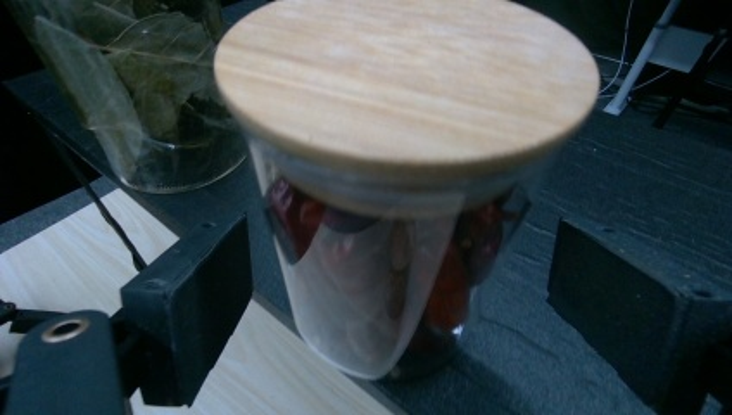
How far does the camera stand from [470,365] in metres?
0.11

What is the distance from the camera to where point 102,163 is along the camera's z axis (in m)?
0.18

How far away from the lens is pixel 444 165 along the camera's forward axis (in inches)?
1.88

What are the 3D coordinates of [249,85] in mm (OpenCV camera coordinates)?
(-18, -19, 59)

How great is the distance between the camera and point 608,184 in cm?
17.0

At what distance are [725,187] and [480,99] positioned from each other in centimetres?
18.5

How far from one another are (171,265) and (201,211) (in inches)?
3.76

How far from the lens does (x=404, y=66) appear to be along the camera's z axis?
6.2 cm

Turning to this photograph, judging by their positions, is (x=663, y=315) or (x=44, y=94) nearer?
(x=663, y=315)

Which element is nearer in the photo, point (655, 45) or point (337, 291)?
point (337, 291)

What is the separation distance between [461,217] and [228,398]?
0.31 m

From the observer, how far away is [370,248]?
0.224ft

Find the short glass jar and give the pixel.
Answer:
[389,286]

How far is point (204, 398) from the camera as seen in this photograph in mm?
306

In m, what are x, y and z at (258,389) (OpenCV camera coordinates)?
(-0.089, 0.152, 0.311)

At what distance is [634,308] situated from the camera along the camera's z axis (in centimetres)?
6.7

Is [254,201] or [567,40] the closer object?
[567,40]

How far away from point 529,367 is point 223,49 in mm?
117
